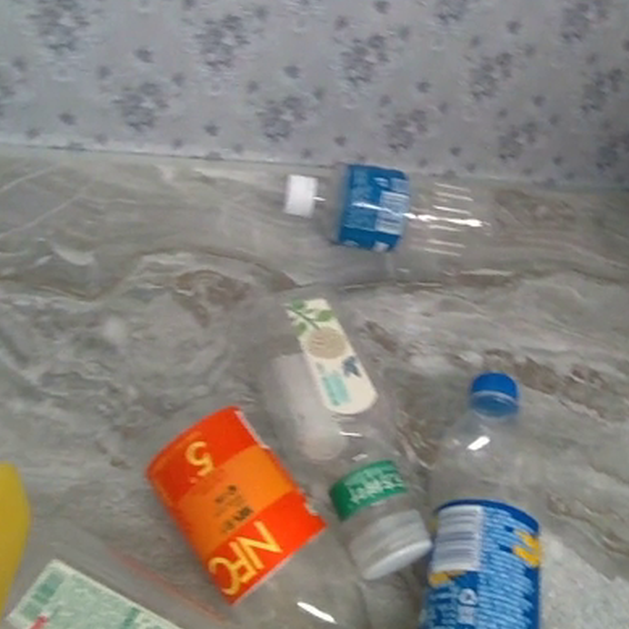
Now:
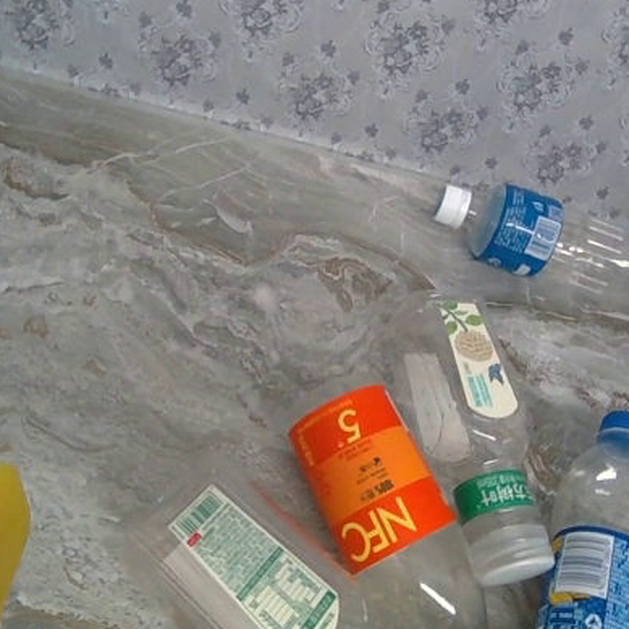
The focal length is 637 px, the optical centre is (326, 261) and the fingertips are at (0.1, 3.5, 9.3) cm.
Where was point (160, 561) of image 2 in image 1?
out of view
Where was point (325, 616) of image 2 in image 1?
out of view
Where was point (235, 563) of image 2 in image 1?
out of view
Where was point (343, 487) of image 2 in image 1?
[202, 522]
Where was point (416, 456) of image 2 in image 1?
[275, 473]
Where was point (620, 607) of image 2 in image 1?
[492, 576]
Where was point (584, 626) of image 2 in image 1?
[460, 603]
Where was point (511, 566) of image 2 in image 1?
[389, 558]
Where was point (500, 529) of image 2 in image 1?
[374, 523]
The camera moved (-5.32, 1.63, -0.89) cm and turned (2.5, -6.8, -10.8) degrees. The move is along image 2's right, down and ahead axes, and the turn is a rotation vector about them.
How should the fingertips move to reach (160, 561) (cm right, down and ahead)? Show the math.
Match in image 1: out of view, so can't triangulate
Depth ≈ 25.7 cm
Right of the camera = (x − centre x) × depth ÷ focal length = (160 − 326) × 25.7 ÷ 637 = -6.7 cm
Down from the camera = (y − centre y) × depth ÷ focal length = (561 − 261) × 25.7 ÷ 637 = 12.1 cm
From the fingertips = (right, down, depth) − fingertips = (-6.7, 12.1, 25.7) − (0.1, 3.5, 9.3) = (-6.8, 8.6, 16.4) cm
Would closing now pinch that exact spot? no
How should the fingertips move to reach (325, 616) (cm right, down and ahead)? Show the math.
Match in image 1: out of view, so can't triangulate
Depth ≈ 25.2 cm
Right of the camera ≈ 0.0 cm
Down from the camera ≈ 14.2 cm
From the fingertips = (right, down, depth) − fingertips = (0.0, 14.2, 25.2) − (0.1, 3.5, 9.3) = (-0.1, 10.7, 15.9) cm
Would closing now pinch that exact spot? no
